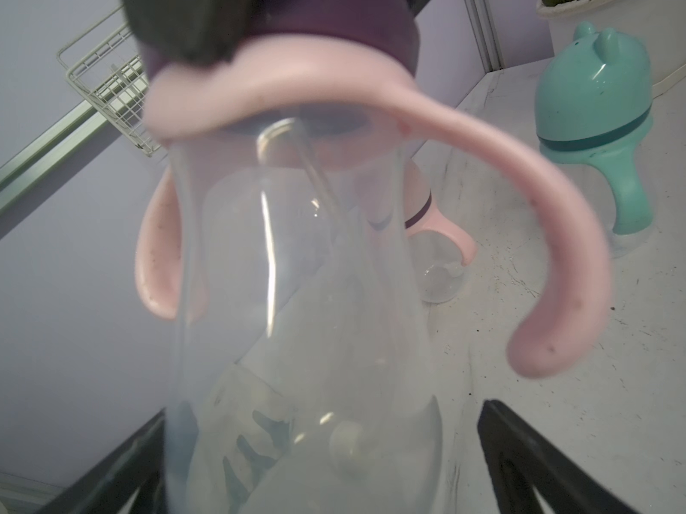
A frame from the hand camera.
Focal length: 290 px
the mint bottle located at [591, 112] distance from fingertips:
0.25 m
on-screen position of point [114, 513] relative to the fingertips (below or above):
below
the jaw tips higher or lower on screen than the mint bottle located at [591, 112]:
lower
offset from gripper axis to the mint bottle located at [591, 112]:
0.17 m to the right, then 0.08 m up
